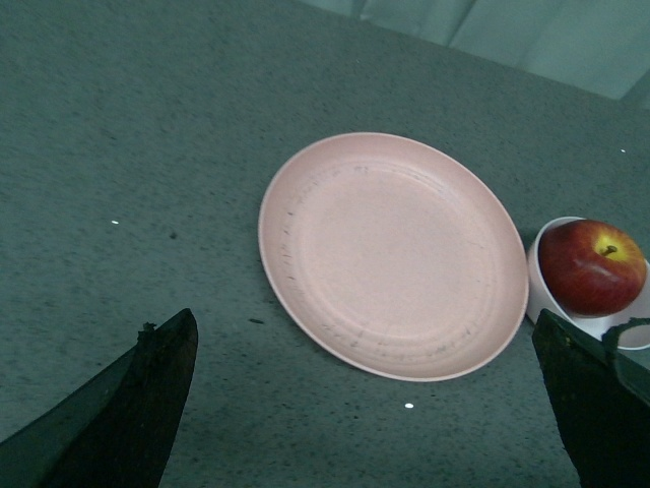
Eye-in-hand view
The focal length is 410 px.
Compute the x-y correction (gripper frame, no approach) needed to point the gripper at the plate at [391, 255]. Right: 4.7 centimeters, down: 11.0 centimeters
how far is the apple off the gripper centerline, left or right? Right: 19.3 centimeters
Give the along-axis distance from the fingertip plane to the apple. 17.9 centimeters
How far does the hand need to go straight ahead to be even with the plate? 21.7 centimeters
